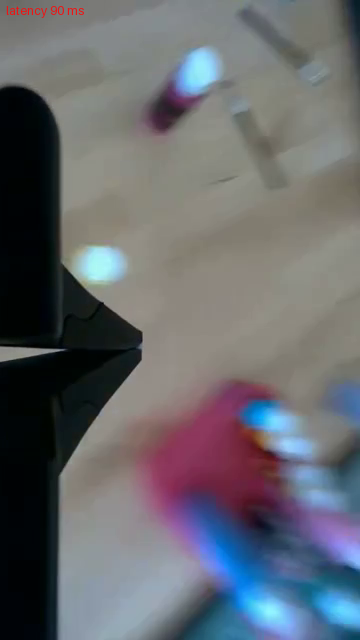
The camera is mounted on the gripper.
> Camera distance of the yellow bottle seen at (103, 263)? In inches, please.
9.8 in.
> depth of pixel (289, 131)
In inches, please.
16.6 in.
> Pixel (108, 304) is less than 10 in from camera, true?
Nope.
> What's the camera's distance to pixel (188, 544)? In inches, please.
17.0 in.
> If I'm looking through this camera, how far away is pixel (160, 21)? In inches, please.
13.4 in.
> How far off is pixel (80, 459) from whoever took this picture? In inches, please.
14.1 in.
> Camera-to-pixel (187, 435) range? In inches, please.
16.1 in.
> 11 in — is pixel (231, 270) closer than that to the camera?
Nope.
